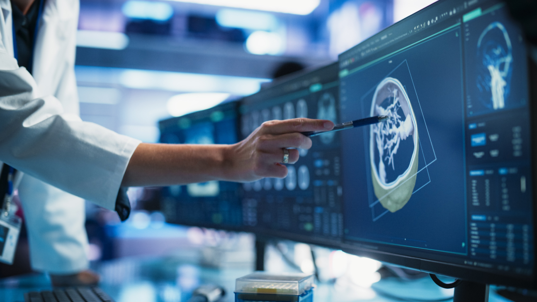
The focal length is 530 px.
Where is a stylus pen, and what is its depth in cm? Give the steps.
Position in the image: (350, 125)
Edges: (303, 134), (389, 116)
Apparent span = √((389 − 303)² + (134 − 116)²) = 88 px
Physical span ≈ 12.7 cm
Depth = focal length × physical span ÷ apparent span = 530 × 12.7 ÷ 88 = 76.5 cm
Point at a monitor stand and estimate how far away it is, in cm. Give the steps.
Position in the image: (260, 252)
Edges: (260, 236), (260, 269)
Apparent span = 269 − 236 = 33 px
Physical span ≈ 7.9 cm
Depth = focal length × physical span ÷ apparent span = 530 × 7.9 ÷ 33 = 126.9 cm
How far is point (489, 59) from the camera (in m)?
0.644
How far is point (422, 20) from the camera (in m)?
0.741
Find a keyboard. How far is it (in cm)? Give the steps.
Position in the image: (69, 295)
Edges: (24, 296), (109, 296)
Apparent span = 109 − 24 = 85 px
Physical span ≈ 15.8 cm
Depth = focal length × physical span ÷ apparent span = 530 × 15.8 ÷ 85 = 98.5 cm
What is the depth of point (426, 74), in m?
0.728
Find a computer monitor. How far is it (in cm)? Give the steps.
Position in the image: (311, 171)
Edges: (297, 240), (302, 72)
Apparent span = √((302 − 297)² + (240 − 72)²) = 168 px
Physical span ≈ 34.2 cm
Depth = focal length × physical span ÷ apparent span = 530 × 34.2 ÷ 168 = 107.9 cm
